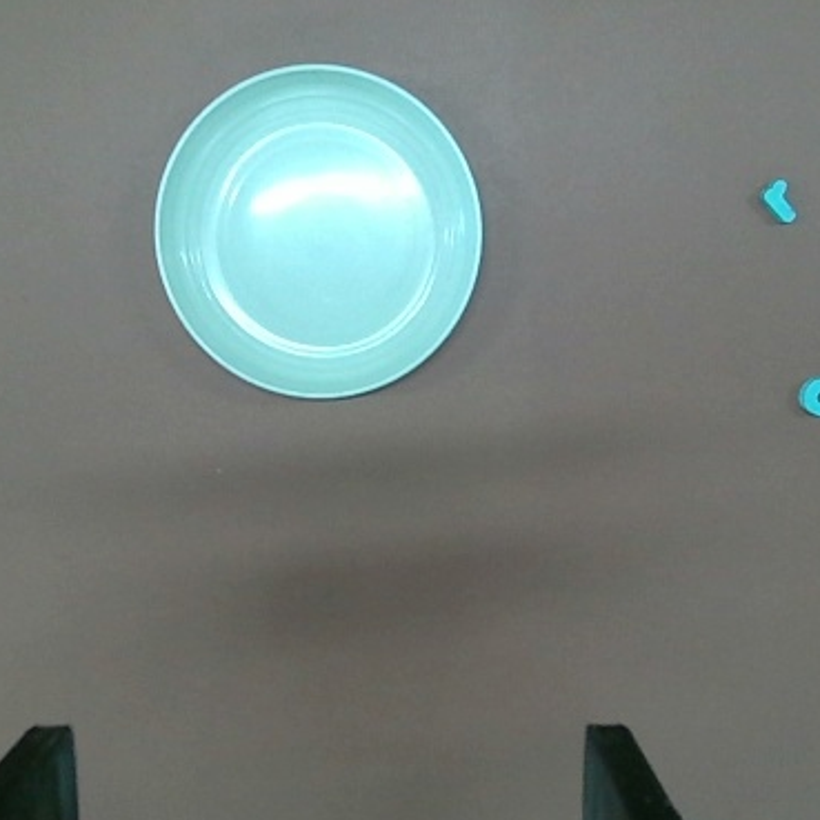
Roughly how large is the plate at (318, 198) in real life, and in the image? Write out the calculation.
Real size ≈ 19.9 cm
Opposite edges: (318, 65), (318, 396)
Size in pixels = 396 - 65 = 331 px
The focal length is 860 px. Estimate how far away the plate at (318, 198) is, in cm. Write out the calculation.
Depth = focal length · real size / size in pixels = 860 · 19.9 / 331 = 51.7 cm
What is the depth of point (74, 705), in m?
0.59
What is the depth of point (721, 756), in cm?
59.9
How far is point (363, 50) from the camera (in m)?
0.53
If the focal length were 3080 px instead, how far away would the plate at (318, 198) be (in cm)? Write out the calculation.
Depth = focal length · real size / size in pixels = 3080 · 19.9 / 331 = 185.2 cm
